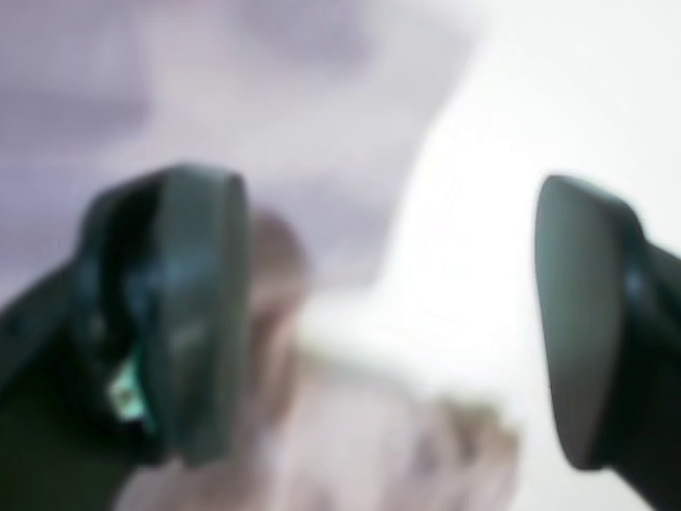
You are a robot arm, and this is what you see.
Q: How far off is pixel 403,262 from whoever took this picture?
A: About 16.2 centimetres
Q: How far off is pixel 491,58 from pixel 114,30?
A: About 7.5 centimetres
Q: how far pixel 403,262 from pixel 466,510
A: About 8.0 centimetres
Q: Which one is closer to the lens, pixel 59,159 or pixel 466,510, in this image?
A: Pixel 59,159
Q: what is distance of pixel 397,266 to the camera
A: About 16.2 centimetres
